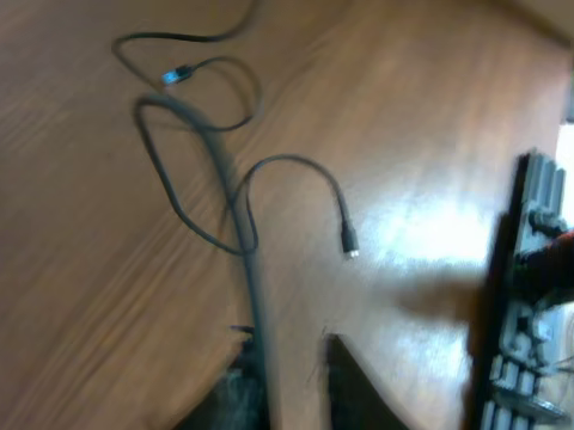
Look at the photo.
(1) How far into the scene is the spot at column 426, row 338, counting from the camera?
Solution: Around 39.3 centimeters
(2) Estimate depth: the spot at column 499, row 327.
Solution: Around 39.5 centimeters
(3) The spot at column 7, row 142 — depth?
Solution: Around 35.9 centimeters
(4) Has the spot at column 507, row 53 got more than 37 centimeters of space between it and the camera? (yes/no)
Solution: Yes
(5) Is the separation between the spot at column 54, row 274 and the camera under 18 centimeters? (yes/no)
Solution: No
